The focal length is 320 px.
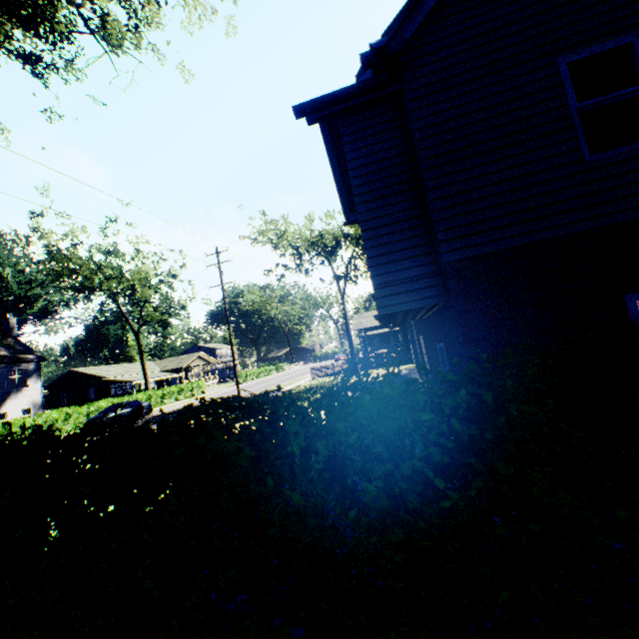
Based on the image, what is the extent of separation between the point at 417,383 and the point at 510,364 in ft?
3.39

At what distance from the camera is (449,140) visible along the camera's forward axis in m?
4.89

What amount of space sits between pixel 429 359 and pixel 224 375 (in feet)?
246

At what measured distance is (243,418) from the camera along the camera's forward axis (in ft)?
9.07

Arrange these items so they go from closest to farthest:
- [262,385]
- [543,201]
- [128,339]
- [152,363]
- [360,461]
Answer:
[360,461], [543,201], [262,385], [152,363], [128,339]

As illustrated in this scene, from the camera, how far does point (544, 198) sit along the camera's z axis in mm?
4539

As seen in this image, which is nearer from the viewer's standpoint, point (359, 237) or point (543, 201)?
point (543, 201)

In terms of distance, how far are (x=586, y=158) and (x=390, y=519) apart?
5.46 meters

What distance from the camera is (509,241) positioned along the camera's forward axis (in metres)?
4.61

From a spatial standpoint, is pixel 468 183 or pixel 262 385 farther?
pixel 262 385

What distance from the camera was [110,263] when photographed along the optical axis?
3447 cm

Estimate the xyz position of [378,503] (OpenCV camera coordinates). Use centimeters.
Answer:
(30, 93, 162)

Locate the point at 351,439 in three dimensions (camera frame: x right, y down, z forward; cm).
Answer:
(17, 63, 167)

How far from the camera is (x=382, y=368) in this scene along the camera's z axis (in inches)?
1197

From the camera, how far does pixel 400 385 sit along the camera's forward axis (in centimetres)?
207

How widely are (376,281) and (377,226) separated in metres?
0.97

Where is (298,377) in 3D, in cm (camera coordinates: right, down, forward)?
(-269, 731, 3997)

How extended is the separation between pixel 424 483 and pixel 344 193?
9505 mm

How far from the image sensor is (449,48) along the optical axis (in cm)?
498

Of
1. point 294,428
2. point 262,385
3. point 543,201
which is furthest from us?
point 262,385

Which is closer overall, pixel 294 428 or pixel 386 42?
pixel 294 428

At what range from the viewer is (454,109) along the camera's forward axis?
16.1ft

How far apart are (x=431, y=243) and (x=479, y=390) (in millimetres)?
4064
